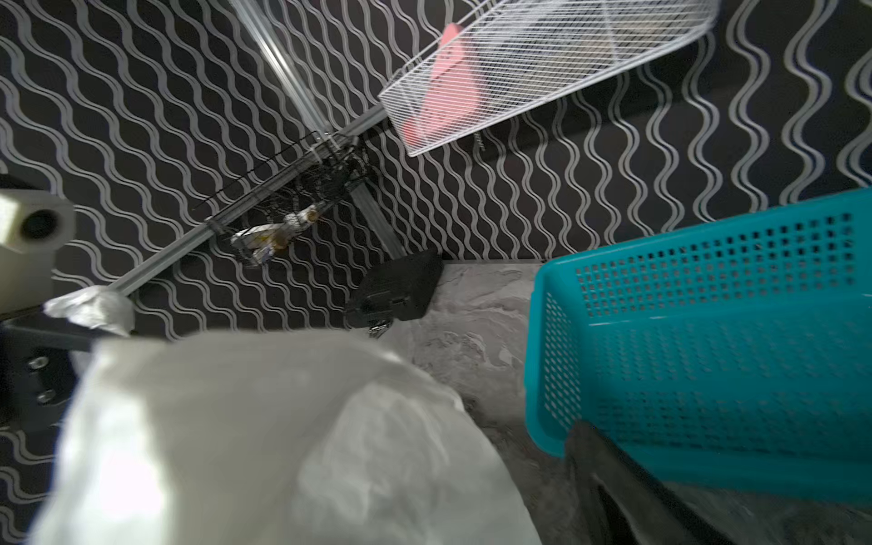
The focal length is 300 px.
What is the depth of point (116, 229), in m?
0.573
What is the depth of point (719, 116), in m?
0.405
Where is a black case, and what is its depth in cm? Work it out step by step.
Location: (395, 290)
Edges: (345, 307), (438, 279)
Apparent size = sqrt((438 - 345)^2 + (307 - 279)^2) = 97 px
True size: about 25.3 cm
Distance from the camera = focal length * true size / apparent size = 300 * 25.3 / 97 = 78.2 cm
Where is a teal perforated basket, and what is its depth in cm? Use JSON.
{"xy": [701, 337], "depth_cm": 37.3}
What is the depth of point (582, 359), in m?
0.427
